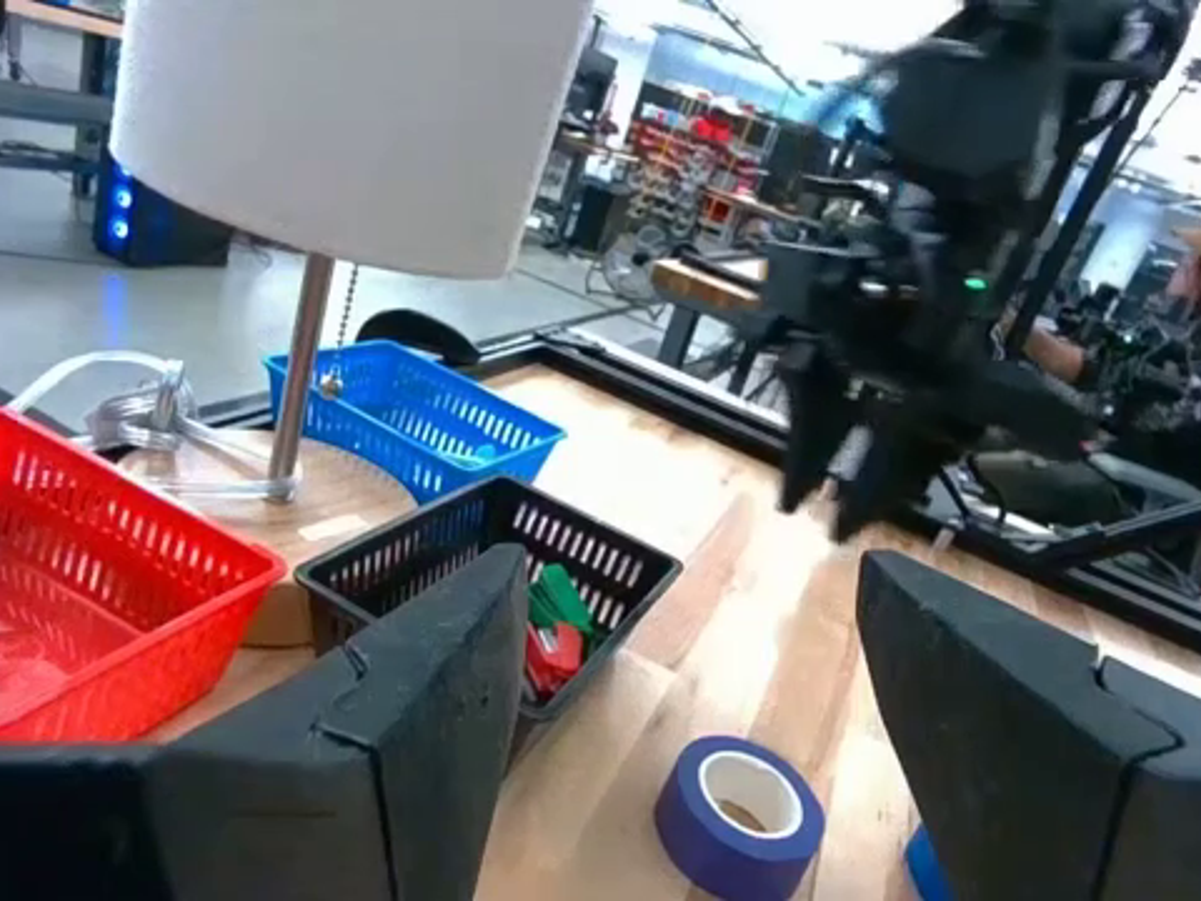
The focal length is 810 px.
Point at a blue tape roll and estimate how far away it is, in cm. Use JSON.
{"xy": [744, 859], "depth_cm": 29.7}
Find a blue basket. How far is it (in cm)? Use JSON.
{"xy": [449, 424], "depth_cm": 54.5}
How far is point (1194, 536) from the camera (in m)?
0.733
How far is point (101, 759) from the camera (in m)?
0.035
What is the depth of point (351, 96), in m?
0.260
